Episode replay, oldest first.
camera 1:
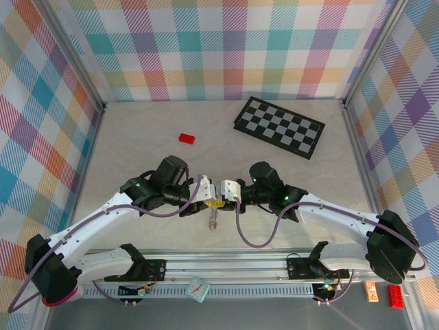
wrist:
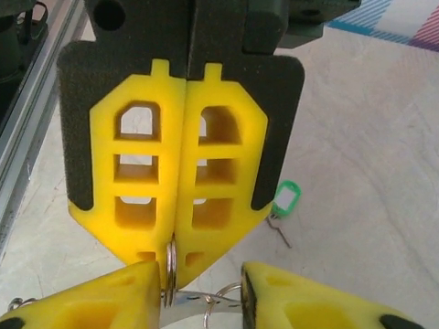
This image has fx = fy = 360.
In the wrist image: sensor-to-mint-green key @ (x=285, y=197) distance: 35.6 centimetres
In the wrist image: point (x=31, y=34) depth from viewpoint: 38.7 centimetres
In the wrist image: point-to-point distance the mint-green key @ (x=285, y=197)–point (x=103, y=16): 30.4 centimetres
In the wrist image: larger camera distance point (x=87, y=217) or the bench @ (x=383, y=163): the bench @ (x=383, y=163)
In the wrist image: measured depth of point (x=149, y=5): 7.0 centimetres
